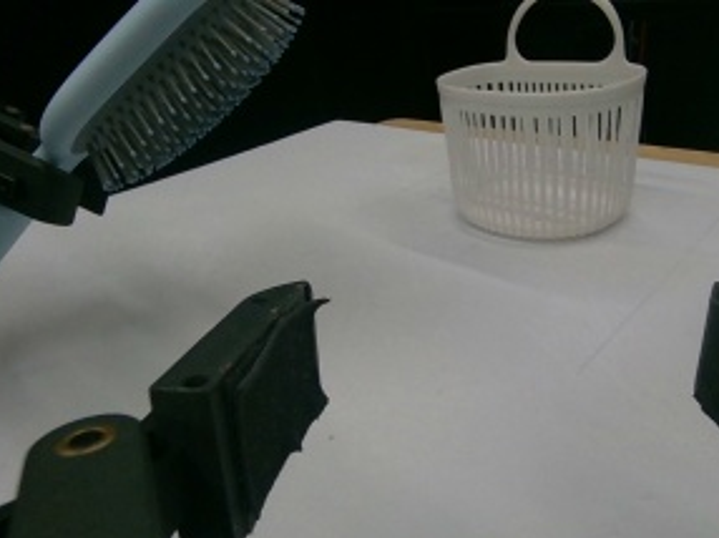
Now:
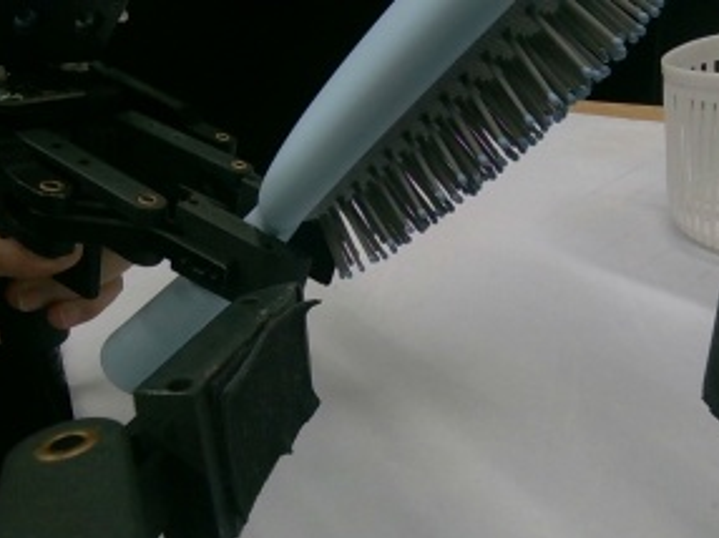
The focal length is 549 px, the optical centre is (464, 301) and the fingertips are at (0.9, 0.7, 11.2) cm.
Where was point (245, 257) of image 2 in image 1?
[29, 175]
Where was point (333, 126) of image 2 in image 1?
[90, 76]
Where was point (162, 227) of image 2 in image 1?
out of view
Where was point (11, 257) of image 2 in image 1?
out of view
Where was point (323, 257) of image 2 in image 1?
[93, 183]
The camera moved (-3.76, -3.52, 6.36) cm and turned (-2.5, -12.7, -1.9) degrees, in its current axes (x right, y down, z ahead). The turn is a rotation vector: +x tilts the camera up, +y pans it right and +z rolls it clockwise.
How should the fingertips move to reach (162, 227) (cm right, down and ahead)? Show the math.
In image 1: out of view, so can't triangulate
Estimated depth ≈ 15.1 cm
Right of the camera = (x − centre x) × depth / focal length = (162 − 464) × 15.1 / 549 = -8.3 cm
Down from the camera = (y − centre y) × depth / focal length = (227 − 301) × 15.1 / 549 = -2.0 cm
Offset = (right, down, depth) − fingertips = (-8.3, -2.0, 15.1) − (0.9, 0.7, 11.2) = (-9.2, -2.7, 3.9) cm
Between the fingers? no
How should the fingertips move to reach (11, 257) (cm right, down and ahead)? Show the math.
In image 1: out of view, so can't triangulate
Estimated depth ≈ 16.0 cm
Right of the camera ≈ -13.4 cm
Down from the camera ≈ -1.3 cm
Offset = (right, down, depth) − fingertips = (-13.4, -1.3, 16.0) − (0.9, 0.7, 11.2) = (-14.3, -2.0, 4.8) cm
Between the fingers? no
